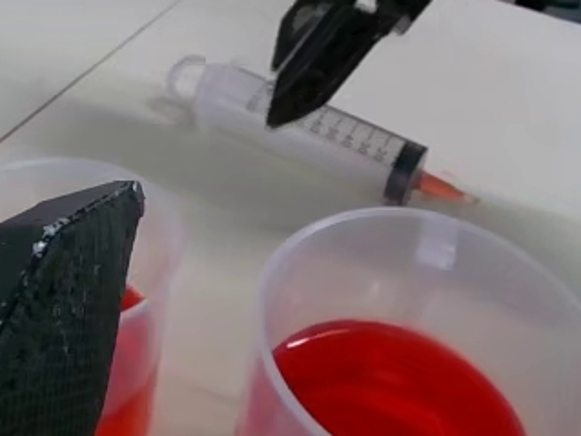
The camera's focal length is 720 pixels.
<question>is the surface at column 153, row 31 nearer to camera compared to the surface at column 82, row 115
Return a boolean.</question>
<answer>False</answer>
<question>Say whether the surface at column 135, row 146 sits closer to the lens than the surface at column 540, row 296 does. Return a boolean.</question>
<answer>False</answer>
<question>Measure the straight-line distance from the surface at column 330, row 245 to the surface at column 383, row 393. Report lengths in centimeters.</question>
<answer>About 5.6 cm</answer>
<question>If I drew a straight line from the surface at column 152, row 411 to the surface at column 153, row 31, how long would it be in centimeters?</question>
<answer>About 32.3 cm</answer>
